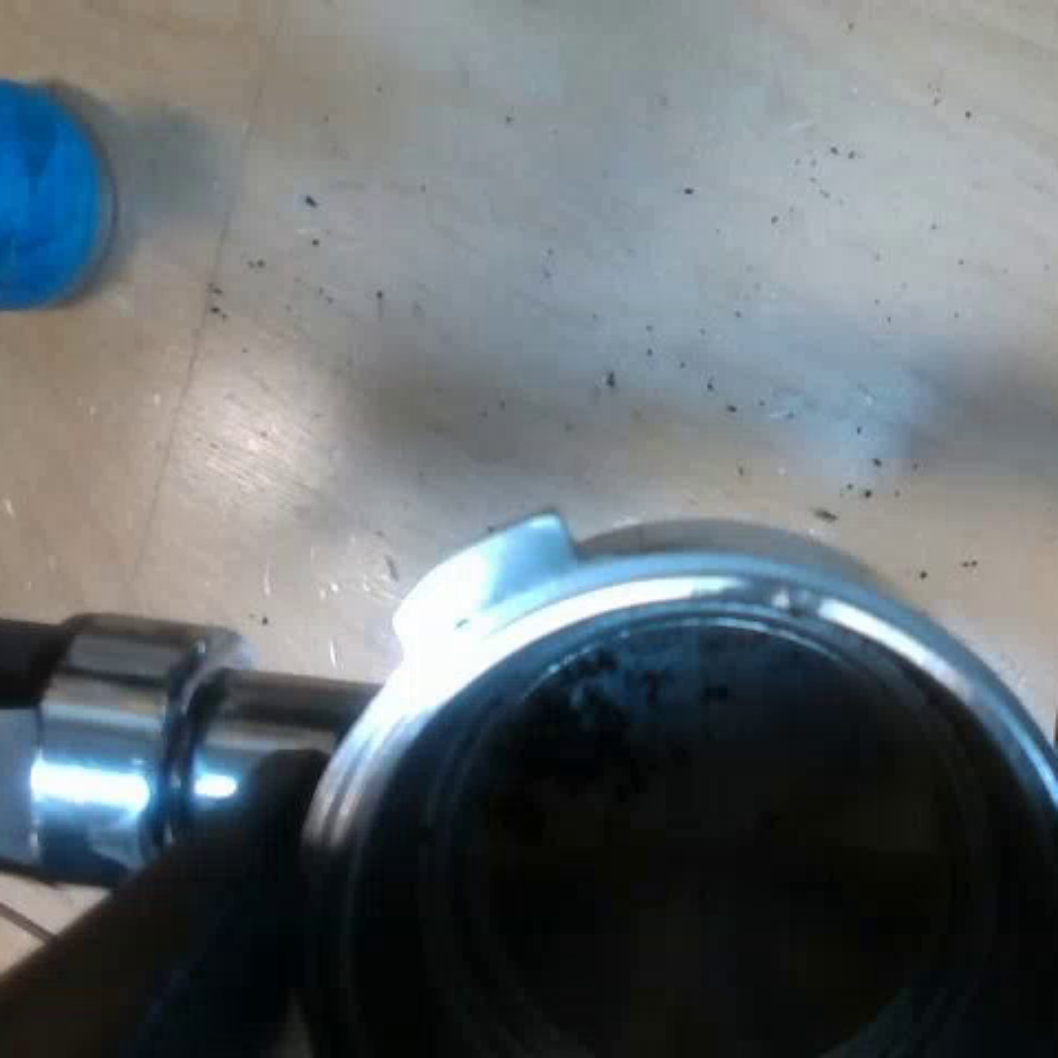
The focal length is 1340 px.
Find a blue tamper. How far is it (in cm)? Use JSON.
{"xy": [27, 195], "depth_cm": 29.0}
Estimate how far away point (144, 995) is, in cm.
7.2
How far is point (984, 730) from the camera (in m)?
0.102
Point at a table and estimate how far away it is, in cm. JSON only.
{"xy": [732, 265], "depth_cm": 26.7}
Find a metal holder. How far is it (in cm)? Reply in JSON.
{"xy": [710, 814], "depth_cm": 12.0}
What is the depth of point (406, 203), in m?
0.285
